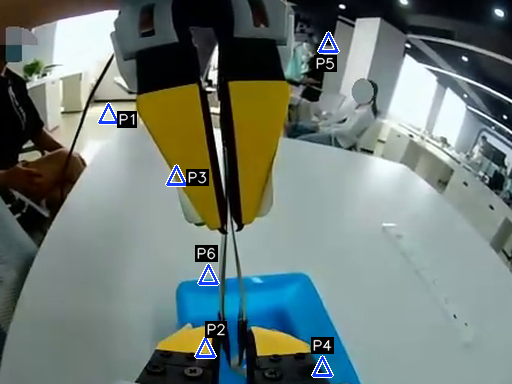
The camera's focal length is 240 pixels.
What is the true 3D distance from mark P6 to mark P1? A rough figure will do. About 370 centimeters.
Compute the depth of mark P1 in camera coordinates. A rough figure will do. About 301 centimeters.
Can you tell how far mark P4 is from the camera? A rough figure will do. About 16 centimeters.
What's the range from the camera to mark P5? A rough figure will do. About 149 centimeters.
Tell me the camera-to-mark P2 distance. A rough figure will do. About 8 centimeters.
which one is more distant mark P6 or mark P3 Mark P6.
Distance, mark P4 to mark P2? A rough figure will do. About 15 centimeters.
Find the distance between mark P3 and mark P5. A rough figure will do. About 189 centimeters.
